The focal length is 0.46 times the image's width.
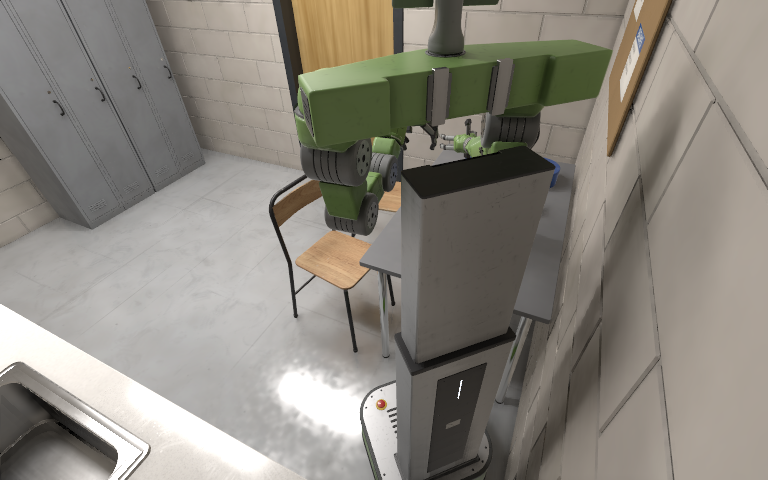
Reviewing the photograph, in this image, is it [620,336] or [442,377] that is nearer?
[620,336]

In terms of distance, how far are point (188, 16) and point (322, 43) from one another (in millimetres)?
1254

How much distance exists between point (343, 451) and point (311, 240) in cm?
152.9

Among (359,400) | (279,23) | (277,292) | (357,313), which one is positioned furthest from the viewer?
(279,23)

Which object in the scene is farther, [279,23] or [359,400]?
[279,23]

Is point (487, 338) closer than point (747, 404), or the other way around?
point (747, 404)

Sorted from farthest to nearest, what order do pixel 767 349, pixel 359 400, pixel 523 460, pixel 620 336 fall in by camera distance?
pixel 359 400 > pixel 523 460 > pixel 620 336 > pixel 767 349

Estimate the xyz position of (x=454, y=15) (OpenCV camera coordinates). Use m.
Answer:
(0.109, -0.348, 0.573)

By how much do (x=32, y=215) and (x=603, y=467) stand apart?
13.171ft

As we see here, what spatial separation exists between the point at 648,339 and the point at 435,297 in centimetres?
34.9

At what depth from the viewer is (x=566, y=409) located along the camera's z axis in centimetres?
78.4

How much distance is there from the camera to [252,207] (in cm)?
316.6

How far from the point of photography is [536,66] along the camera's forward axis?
1.987 ft

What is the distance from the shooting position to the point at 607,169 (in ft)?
3.637

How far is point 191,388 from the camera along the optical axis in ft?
6.235

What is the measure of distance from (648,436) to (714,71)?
0.463 metres

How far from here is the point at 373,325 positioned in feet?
7.122

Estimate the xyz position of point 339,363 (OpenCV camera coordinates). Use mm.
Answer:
(-239, 663, 1985)

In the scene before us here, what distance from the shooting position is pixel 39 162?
2654mm

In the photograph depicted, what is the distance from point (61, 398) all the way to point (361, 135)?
3.285 ft

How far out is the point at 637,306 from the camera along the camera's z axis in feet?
1.723

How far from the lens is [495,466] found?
1.581 meters

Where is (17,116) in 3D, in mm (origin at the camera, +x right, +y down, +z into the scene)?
(-2374, -800, 2396)
